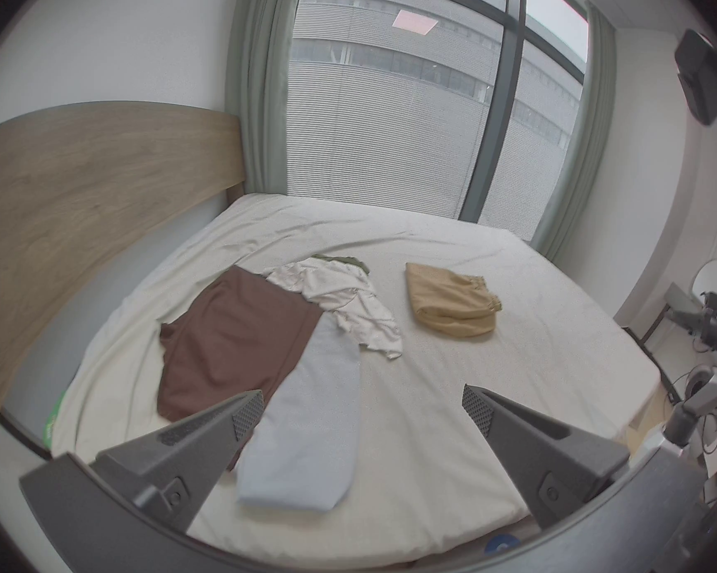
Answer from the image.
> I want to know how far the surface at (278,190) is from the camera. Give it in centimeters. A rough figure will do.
It's roughly 121 centimeters from the lens.
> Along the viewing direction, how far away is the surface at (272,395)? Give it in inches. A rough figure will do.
That's 11 inches.
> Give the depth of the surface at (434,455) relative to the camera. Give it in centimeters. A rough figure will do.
Close to 26 centimeters.
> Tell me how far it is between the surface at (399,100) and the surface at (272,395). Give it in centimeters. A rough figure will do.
My estimate is 157 centimeters.
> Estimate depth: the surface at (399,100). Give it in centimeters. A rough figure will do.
Somewhere near 105 centimeters.
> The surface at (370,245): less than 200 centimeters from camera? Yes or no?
yes
